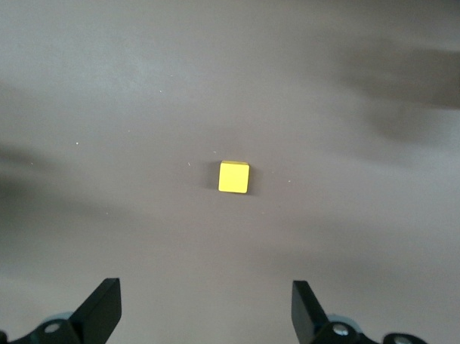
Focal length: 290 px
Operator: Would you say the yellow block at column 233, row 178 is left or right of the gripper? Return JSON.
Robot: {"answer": "right"}
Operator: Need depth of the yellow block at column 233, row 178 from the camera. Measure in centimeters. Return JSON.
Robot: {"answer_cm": 51.1}
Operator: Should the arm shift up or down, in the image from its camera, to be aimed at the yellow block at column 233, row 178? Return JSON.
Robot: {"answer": "up"}
